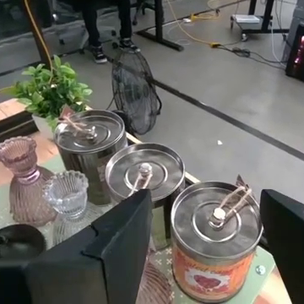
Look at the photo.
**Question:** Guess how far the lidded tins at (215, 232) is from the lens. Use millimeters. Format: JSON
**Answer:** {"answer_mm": 211}

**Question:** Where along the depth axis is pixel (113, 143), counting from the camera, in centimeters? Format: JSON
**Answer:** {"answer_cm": 29.7}

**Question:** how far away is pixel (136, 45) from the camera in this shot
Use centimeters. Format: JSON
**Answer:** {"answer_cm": 320.8}

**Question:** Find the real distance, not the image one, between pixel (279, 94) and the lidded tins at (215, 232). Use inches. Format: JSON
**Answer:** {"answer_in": 97.4}

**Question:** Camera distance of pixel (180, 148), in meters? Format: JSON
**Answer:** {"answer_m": 1.892}

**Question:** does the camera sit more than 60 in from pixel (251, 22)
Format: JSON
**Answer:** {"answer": true}

